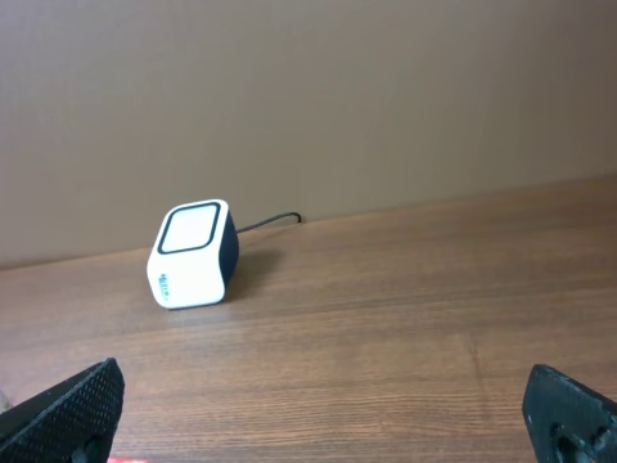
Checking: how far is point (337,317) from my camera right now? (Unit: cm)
41.7 cm.
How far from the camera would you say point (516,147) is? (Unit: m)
0.562 m.
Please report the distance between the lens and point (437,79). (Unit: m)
0.534 m.
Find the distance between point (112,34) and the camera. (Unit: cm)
55.3 cm.
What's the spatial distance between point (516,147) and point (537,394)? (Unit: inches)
21.7 in.
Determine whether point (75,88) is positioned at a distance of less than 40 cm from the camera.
No.
